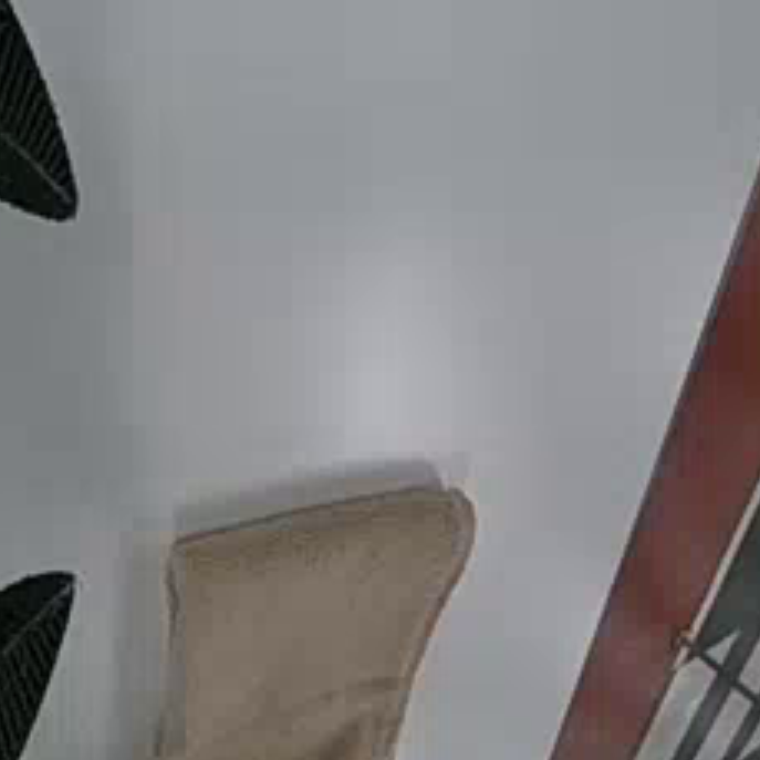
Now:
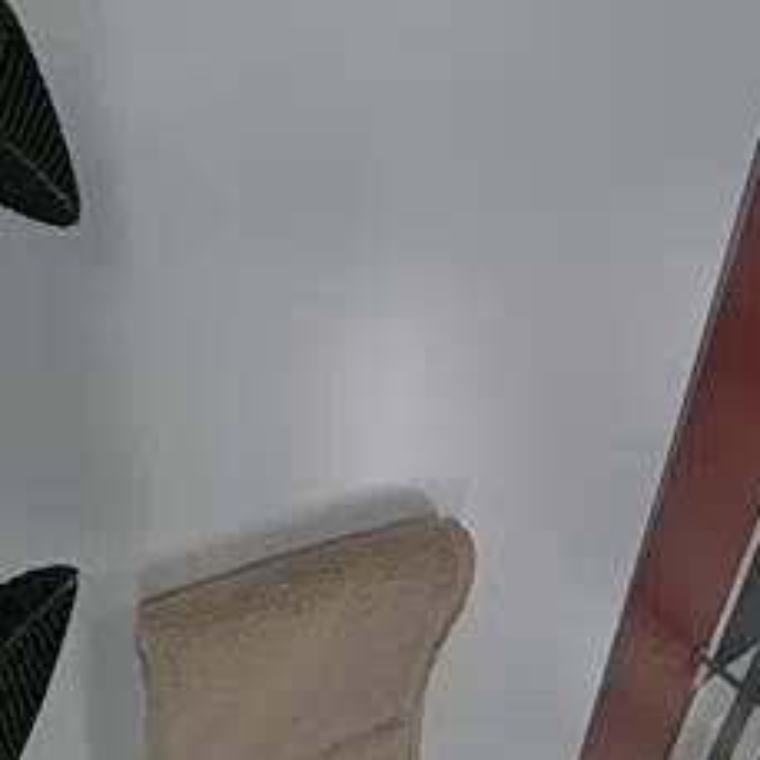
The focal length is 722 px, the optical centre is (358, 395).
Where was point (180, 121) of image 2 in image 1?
[255, 67]
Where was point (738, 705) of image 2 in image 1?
[716, 687]
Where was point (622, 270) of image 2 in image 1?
[641, 237]
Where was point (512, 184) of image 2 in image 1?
[546, 147]
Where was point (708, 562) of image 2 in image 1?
[695, 547]
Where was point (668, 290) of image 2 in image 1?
[682, 260]
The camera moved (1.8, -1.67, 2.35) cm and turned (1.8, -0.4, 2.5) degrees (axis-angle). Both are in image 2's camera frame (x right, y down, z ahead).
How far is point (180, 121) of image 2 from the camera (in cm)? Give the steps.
Match in image 1: (255, 67)
Lens distortion: small
Corrected for the turn = (255, 67) rotated by (-1.8, 0.4, -2.5) degrees = (248, 99)
Parallax in x = 248 - 180 = 68 px
Pixels from centre = 248 - 358 = -110 px
Depth = (focal length × move right - pixels from centre × move ahead) / parallax = (722 × 1.8 - (-110) × 2.35) / 68 = (1299.6 - (-258.5)) / 68 = 1558.1 / 68 = 22.9 cm
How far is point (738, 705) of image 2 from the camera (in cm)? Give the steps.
Match in image 1: (716, 687)
Lens distortion: small
Corrected for the turn = (716, 687) rotated by (-1.8, 0.4, -2.5) degrees = (740, 698)
Parallax in y = 698 - 705 = -7 px, too small to triangulate
Estimated depth ≈ 392.1 cm
